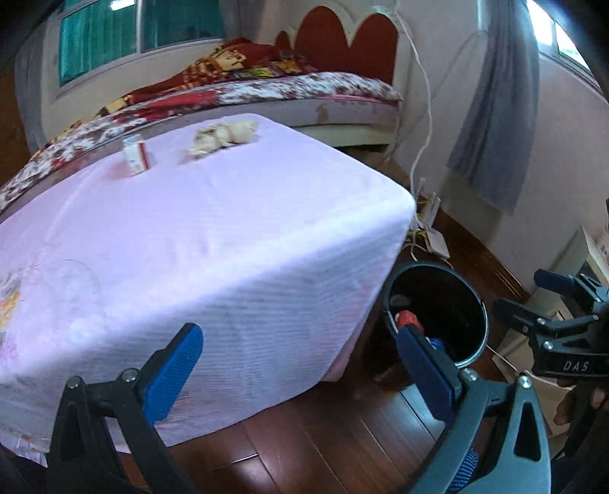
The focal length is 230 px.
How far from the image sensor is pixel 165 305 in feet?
0.481

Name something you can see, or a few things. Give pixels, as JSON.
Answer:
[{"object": "teal-curtained window", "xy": [133, 34]}]

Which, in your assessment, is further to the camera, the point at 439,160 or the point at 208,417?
the point at 439,160

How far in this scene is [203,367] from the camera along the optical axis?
20.8 cm

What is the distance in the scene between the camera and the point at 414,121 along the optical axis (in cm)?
83.8

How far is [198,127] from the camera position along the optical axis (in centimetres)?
46.5

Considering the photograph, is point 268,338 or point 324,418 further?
point 324,418

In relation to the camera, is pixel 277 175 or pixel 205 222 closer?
pixel 205 222

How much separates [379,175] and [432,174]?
0.858 metres

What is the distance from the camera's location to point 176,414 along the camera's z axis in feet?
0.882

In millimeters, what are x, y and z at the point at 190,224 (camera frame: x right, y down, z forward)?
(-99, -33, 199)

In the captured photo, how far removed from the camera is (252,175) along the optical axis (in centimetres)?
26.1

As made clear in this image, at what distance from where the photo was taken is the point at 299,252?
186mm

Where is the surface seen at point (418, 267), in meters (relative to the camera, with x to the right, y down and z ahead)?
(0.255, 0.018, 0.441)

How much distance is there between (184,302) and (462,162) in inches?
34.76

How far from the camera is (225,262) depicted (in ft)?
0.551

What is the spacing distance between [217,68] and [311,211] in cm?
149.6

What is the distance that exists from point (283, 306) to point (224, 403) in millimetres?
233
